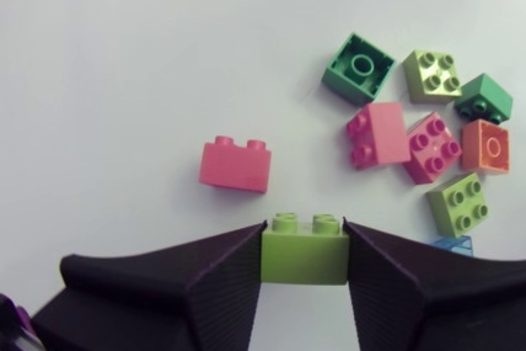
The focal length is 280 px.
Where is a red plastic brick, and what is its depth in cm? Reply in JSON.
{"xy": [235, 165], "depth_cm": 12.2}
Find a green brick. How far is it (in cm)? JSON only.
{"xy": [456, 200], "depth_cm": 14.7}
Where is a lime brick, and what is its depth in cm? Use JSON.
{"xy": [429, 65], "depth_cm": 15.7}
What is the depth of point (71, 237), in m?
0.130
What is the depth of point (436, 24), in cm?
19.0
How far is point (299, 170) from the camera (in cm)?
15.7
